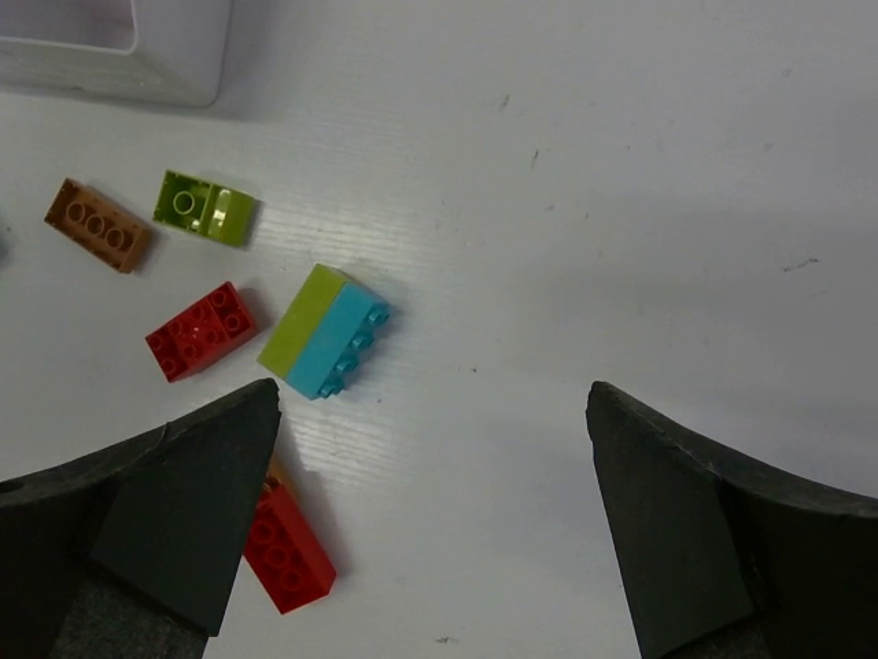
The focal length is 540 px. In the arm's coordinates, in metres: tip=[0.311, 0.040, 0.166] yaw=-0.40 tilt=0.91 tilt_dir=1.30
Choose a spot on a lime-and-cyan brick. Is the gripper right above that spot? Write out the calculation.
Lime-and-cyan brick: at (325, 331)
Where the gripper would land: (489, 365)
Gap right in the image ≈ -0.084 m
Gap up in the image ≈ 0.018 m
Image right, in the arm's axes = (cos(yaw), sin(yaw)) = (cos(-0.40), sin(-0.40)) = (0.921, -0.389)
Image up, in the arm's axes = (-sin(yaw), cos(yaw)) = (0.389, 0.921)
Move = gap right * image right + gap up * image up = -0.084 * (0.921, -0.389) + 0.018 * (0.389, 0.921) = (-0.070, 0.049) m
Goal = tip + move = (0.311, 0.040) + (-0.070, 0.049) = (0.241, 0.089) m
Distance to move = sqrt((-0.070)^2 + 0.049^2) = 0.085 m
Lined up (within 0.02 m)? 0.085 >= 0.02, so no
